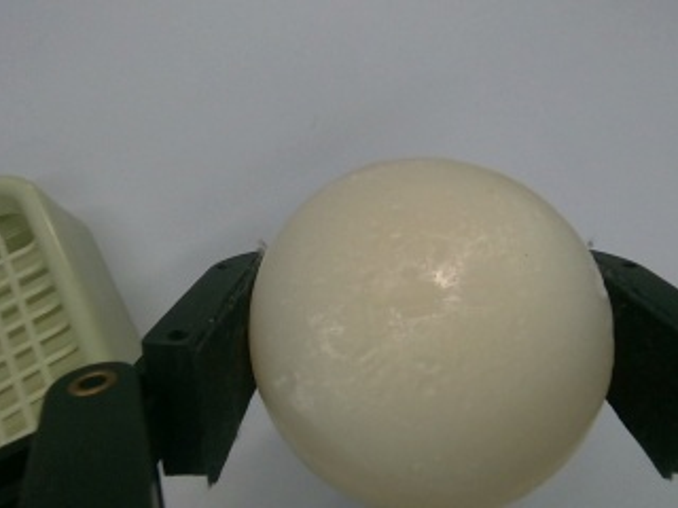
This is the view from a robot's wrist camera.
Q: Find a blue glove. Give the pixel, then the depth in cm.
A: blue glove not found
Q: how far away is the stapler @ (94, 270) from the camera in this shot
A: not in frame
